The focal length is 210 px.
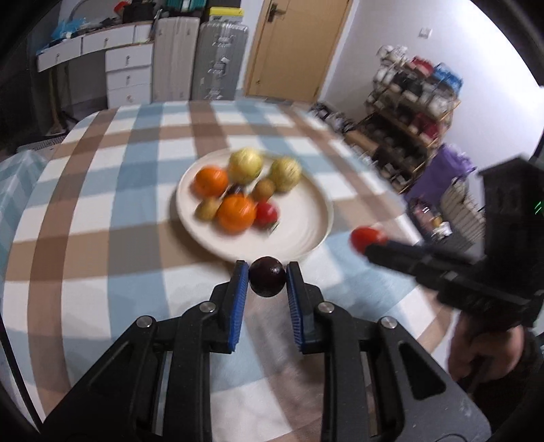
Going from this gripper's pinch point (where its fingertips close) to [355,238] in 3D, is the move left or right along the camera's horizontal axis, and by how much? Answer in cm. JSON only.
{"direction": "right", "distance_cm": 7.5}

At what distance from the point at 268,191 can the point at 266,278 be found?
166 mm

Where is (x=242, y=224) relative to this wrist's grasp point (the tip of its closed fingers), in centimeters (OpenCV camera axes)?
(-2.5, -2.3, 9.5)

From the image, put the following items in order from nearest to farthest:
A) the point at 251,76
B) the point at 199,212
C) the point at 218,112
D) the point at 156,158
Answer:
the point at 199,212 → the point at 156,158 → the point at 218,112 → the point at 251,76

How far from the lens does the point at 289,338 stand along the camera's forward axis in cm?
17.6

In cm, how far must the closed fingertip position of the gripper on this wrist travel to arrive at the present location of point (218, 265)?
9.9

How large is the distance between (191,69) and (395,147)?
5.313 ft

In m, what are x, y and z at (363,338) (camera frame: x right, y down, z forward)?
(0.039, 0.050, 0.067)

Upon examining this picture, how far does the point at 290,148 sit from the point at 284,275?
34.4 cm

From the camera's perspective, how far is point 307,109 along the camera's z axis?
2.154 meters

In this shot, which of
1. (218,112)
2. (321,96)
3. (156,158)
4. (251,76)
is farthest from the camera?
(321,96)

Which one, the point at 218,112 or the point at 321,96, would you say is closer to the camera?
the point at 218,112

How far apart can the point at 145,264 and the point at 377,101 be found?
5.957ft

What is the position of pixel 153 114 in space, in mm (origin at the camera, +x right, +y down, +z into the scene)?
(-267, -235, 405)

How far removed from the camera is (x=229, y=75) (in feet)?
4.243

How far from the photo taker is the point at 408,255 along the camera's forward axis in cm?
12.7

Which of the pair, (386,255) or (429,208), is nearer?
(386,255)

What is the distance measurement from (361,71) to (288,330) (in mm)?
2419

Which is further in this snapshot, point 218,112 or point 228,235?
point 218,112

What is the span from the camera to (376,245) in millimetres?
144

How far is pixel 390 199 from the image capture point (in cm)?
39.2

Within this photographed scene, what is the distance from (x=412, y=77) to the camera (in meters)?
0.982

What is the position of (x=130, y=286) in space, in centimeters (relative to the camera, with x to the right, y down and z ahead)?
(-13.5, 7.3, 16.8)

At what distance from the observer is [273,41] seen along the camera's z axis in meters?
1.570

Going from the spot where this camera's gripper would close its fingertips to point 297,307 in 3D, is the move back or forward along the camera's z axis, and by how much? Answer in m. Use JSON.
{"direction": "back", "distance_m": 0.048}

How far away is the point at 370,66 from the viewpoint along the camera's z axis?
1.549 m

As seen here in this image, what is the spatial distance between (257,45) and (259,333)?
224.5cm
